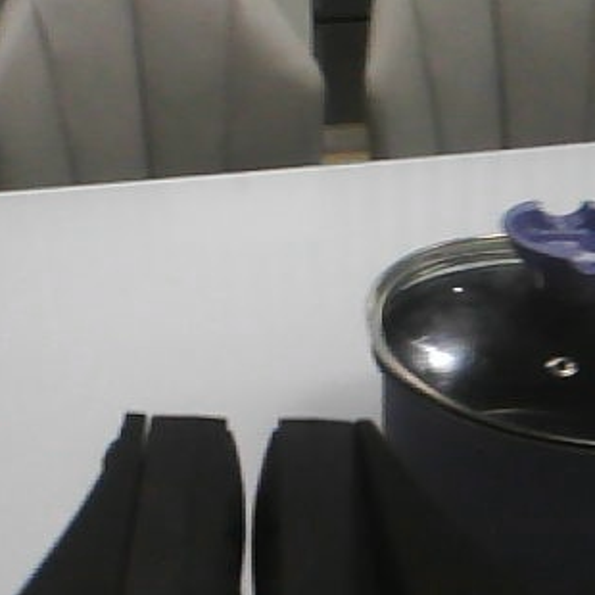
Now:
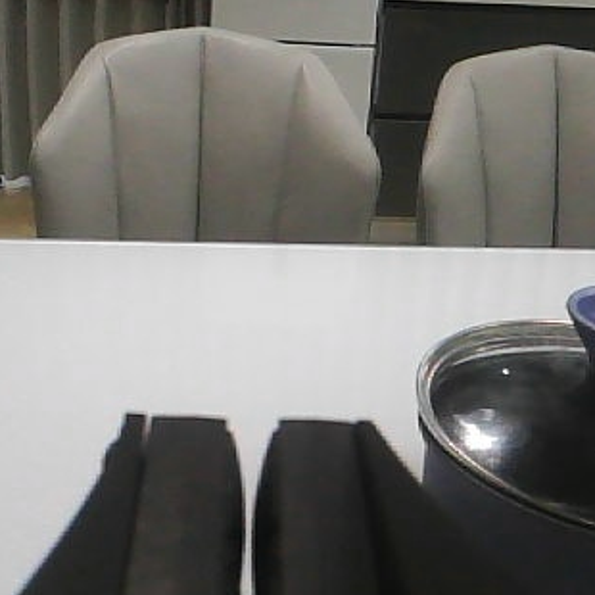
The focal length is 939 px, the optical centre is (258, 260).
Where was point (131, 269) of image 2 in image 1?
[84, 215]
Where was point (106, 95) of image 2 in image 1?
[37, 33]
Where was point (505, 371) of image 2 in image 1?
[453, 290]
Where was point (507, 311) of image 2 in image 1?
[461, 223]
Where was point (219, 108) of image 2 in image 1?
[156, 35]
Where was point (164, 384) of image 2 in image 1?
[128, 331]
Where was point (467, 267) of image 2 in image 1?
[417, 178]
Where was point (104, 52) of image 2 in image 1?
out of view
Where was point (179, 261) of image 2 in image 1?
[131, 202]
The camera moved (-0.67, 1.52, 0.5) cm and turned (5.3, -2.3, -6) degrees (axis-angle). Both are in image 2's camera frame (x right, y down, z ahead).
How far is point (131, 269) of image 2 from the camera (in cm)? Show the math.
In image 1: (84, 215)
Lens distortion: small
With the camera's turn undone = (84, 215) rotated by (-5.3, 2.3, 6) degrees = (124, 286)
Shift in y = 286 - 269 = 17 px
Pixels from centre = 286 - 260 = 26 px
Depth = (focal length × move down - pixels from centre × move ahead) / shift = (939 × 1.52 - 26 × 0.5) / 17 = (1427.28 - 13) / 17 = 1414.28 / 17 = 83.2 cm
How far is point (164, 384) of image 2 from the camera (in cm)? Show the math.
In image 1: (128, 331)
Lens distortion: small
With the camera's turn undone = (128, 331) rotated by (-5.3, 2.3, 6) degrees = (154, 406)
Shift in y = 406 - 384 = 22 px
Pixels from centre = 406 - 260 = 146 px
Depth = (focal length × move down - pixels from centre × move ahead) / shift = (939 × 1.52 - 146 × 0.5) / 22 = (1427.28 - 73) / 22 = 1354.28 / 22 = 61.6 cm
